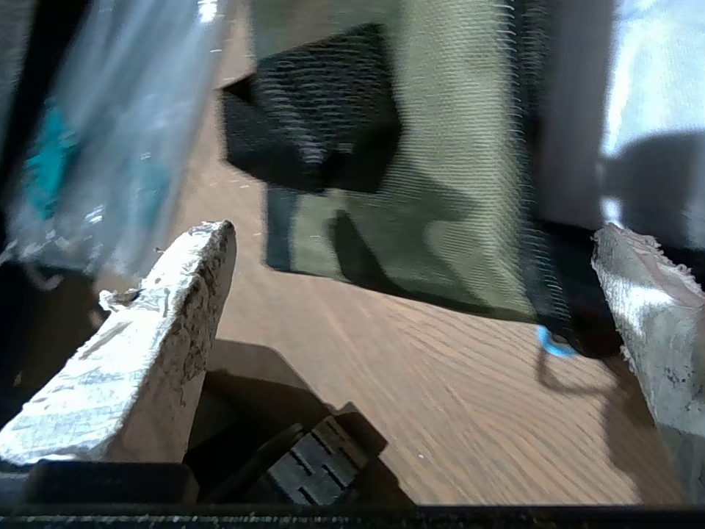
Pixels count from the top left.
How far is pixel x=227, y=70 from me, looking through this camera in centimeters? Number only.
Answer:
44.2
Along the viewing direction, how far away is pixel x=197, y=214 in centimeters? Number only.
Answer:
50.6
What depth does the camera see pixel x=258, y=444 at in centimeters? Number only.
Answer:
44.3
Quick one: depth of pixel x=351, y=483 in centimeters? Number only.
Answer:
38.5
How much distance separates the camera from pixel x=337, y=480 in centimeters? Number only.
Answer:
36.9
Measure the straight-line distance from pixel x=258, y=444 to pixel x=227, y=70. (Unit: centimeters) Number only.
Answer:
34.7
